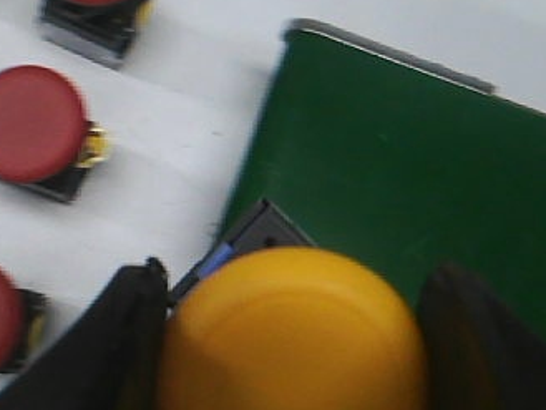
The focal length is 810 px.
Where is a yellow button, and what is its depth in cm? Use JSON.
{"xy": [291, 380], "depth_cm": 11.0}
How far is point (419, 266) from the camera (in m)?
0.281
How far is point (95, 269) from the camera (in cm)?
32.7
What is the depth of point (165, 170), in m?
0.342
